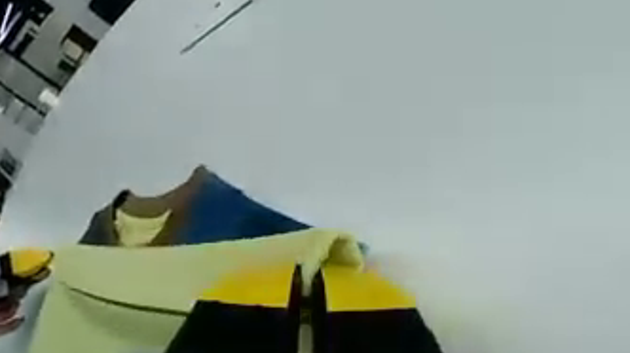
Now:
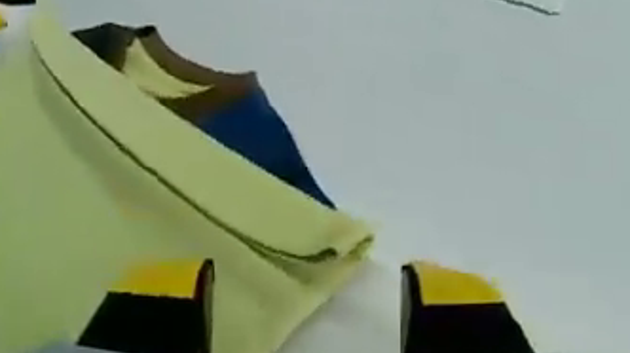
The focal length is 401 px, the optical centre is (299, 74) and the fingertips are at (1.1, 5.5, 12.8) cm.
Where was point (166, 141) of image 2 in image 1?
[165, 275]
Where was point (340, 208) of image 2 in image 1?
[313, 226]
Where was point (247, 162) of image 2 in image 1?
[224, 243]
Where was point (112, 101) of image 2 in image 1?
[121, 274]
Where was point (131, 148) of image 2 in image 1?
[148, 304]
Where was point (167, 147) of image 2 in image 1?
[167, 279]
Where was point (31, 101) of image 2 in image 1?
[78, 321]
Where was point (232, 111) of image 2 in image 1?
[198, 210]
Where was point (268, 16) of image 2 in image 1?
[198, 109]
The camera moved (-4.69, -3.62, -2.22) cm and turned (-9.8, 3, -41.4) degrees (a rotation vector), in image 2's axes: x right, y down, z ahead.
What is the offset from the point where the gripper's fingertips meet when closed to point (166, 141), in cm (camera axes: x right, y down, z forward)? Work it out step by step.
Match in image 1: (165, 275)
Lens distortion: too large to triangulate
Depth by eye: about 20.5 cm
Right of the camera: about -7.2 cm
Down from the camera: about 3.6 cm
Offset = (right, down, depth) - fingertips = (-7.2, 3.6, 20.5) - (1.1, 5.5, 12.8) = (-8.3, -1.9, 7.7) cm
Between the fingers? no
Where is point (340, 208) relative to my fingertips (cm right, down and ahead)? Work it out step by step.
Match in image 1: (313, 226)
Lens distortion: small
With the camera's turn undone = (313, 226) rotated by (9.8, -3, 41.4) degrees = (217, 123)
Disparity in x = 217 - 340 = -123 px
Pixels from centre = 217 - 299 = -82 px
Depth = (focal length * move right - pixels from centre * move ahead) / disparity = (401 * (-4.69) - (-82) * (-2.22)) / (-123) = (-1880.69 - 182.04) / (-123) = -2062.73 / (-123) = 16.8 cm
Right of the camera: about 1.8 cm
Down from the camera: about 5.8 cm
Offset = (right, down, depth) - fingertips = (1.8, 5.8, 16.8) - (1.1, 5.5, 12.8) = (0.7, 0.3, 4.0) cm
Between the fingers? no
